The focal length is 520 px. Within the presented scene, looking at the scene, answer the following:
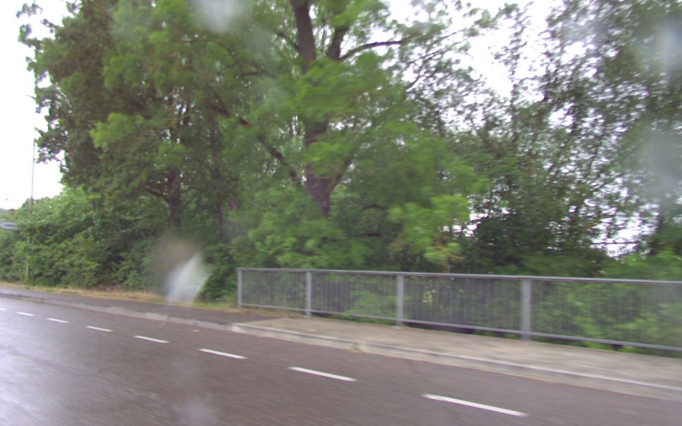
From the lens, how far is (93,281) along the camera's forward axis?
60.8 feet

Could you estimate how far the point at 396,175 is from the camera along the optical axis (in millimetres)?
12725

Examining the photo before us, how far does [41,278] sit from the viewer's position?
2321 centimetres

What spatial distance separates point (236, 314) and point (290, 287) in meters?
1.35

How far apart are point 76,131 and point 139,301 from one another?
623cm

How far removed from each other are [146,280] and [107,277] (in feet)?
7.68

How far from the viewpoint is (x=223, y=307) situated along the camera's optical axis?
41.7 ft

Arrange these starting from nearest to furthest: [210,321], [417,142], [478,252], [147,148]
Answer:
[210,321]
[417,142]
[478,252]
[147,148]

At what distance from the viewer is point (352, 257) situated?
1218 centimetres

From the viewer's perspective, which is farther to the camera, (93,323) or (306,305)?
(306,305)

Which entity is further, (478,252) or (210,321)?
(478,252)

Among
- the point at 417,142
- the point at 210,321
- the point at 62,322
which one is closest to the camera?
the point at 210,321

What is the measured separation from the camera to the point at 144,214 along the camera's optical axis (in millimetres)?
25053

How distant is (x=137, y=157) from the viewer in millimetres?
15293

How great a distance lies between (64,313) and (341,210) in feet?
24.5

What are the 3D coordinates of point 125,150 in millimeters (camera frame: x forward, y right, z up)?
(16017, -6689, 1894)

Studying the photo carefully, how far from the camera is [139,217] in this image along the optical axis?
2673cm

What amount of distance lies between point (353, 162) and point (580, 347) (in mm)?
6941

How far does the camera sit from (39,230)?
24.8m

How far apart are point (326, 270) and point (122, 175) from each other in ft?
25.7

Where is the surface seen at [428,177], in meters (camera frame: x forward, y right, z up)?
(14.46, 2.41, 0.94)

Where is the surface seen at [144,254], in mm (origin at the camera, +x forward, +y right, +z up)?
(18318, -7076, -1437)

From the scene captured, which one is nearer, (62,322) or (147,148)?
(62,322)
